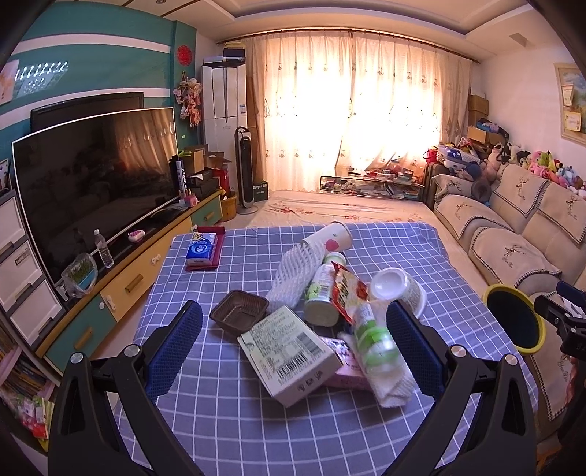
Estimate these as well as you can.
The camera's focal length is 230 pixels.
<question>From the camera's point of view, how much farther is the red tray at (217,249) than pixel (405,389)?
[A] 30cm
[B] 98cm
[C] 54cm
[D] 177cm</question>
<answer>A</answer>
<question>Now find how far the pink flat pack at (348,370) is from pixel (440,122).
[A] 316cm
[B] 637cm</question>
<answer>A</answer>
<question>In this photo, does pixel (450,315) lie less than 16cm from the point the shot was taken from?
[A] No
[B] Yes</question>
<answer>A</answer>
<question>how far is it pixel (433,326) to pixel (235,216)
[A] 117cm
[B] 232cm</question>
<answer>B</answer>
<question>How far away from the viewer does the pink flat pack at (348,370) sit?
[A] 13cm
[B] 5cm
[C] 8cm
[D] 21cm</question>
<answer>D</answer>
